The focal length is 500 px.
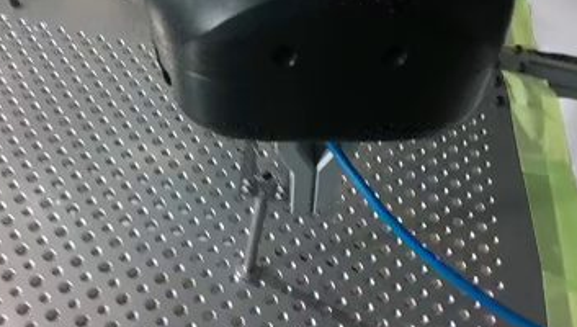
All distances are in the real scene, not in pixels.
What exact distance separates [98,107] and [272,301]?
0.229m

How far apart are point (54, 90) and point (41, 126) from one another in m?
0.042

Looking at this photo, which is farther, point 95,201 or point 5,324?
point 95,201

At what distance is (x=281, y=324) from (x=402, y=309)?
0.090 meters

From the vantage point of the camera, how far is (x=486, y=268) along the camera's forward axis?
0.391 metres

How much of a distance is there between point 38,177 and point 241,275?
0.177m

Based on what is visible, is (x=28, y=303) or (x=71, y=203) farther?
(x=71, y=203)

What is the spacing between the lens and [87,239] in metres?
0.362

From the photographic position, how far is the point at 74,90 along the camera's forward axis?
44.0 centimetres

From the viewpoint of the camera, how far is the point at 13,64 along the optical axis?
17.70 inches

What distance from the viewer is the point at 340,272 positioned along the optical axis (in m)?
0.371

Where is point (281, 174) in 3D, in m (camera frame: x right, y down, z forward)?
(-0.006, 0.009, 0.417)

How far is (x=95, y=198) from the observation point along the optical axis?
37.9 centimetres

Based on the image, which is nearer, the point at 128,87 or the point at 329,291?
the point at 329,291

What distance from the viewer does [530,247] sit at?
1.341 feet

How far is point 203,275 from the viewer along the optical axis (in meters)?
0.357

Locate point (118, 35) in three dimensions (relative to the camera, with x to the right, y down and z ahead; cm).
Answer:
(-16.8, -12.7, 49.2)

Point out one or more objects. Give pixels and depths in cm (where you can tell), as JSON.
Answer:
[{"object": "upright post", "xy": [254, 228], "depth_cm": 31.1}, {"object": "blue cable", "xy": [414, 244]}]
